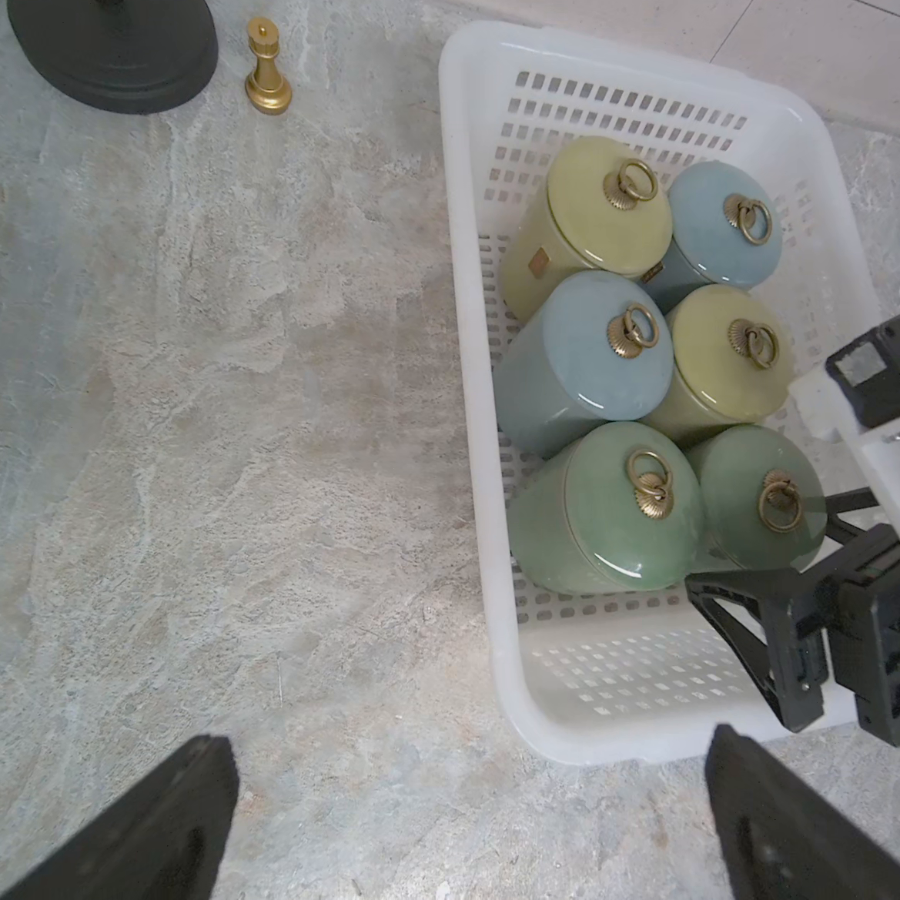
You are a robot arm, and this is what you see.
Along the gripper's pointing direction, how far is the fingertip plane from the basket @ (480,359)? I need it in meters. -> 0.165
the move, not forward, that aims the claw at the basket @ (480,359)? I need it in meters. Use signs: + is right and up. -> (0.002, 0.019)
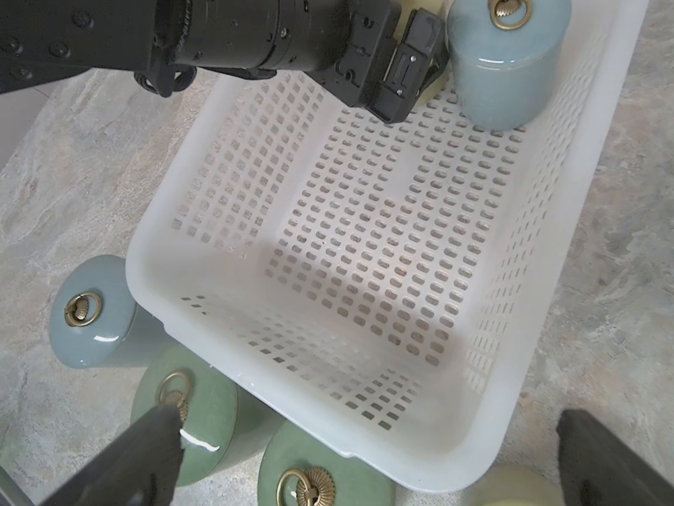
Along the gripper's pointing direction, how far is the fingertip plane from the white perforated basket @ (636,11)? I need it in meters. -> 0.191
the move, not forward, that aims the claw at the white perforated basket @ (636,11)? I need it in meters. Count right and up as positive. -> (0.156, 0.076)
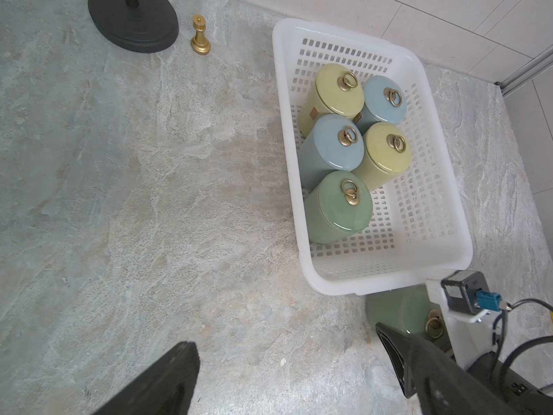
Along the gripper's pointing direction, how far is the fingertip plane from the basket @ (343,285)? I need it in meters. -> 0.130
